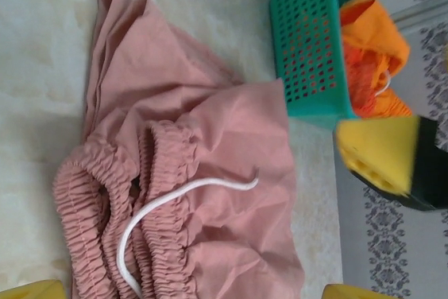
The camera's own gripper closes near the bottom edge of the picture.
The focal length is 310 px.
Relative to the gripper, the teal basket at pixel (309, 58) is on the right.
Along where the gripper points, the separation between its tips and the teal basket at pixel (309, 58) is 39.7 centimeters.
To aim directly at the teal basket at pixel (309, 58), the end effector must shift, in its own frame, up.
